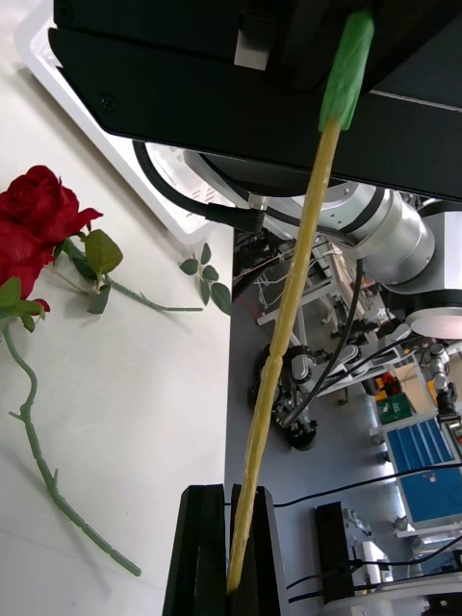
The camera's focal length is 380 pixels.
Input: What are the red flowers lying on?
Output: A white tabletop
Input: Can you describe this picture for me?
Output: A robot's camera looks over a white table with red artificial-looking roses beside a cluttered lab, while a long yellowish stick with a green end stretches across the view from the black gripper.
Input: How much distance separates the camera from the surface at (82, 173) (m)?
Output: 0.516 m
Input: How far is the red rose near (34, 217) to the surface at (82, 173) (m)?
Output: 0.232 m
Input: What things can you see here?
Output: I can see red roses with green stems and leaves, a white table, a white basket, a yellowish stick with a green end, black gripper fingers, a robot arm, cables and a blue cabinet.
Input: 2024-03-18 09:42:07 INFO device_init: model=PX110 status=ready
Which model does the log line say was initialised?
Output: PX110
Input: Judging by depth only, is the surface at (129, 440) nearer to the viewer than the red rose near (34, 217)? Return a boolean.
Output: false
